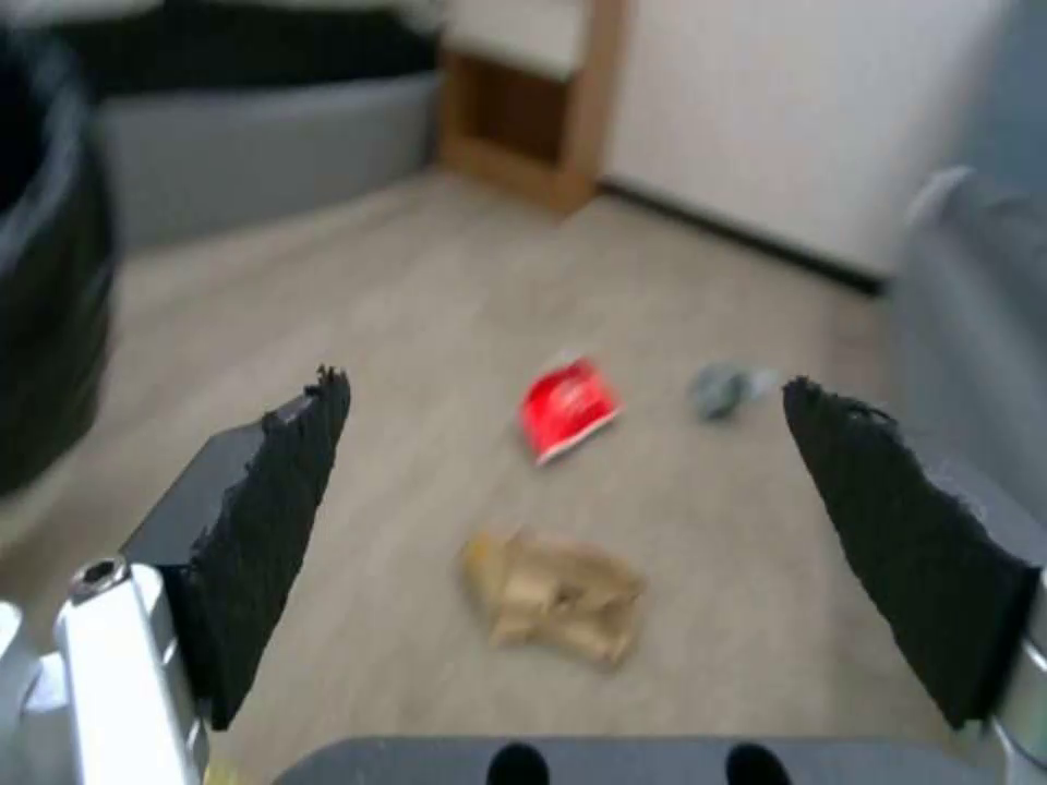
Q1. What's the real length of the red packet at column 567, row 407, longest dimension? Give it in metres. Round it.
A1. 0.15 m

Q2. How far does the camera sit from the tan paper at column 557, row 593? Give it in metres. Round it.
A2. 0.55 m

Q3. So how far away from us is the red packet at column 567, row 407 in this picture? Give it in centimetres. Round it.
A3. 76 cm

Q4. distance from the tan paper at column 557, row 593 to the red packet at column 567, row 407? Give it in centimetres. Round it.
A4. 26 cm

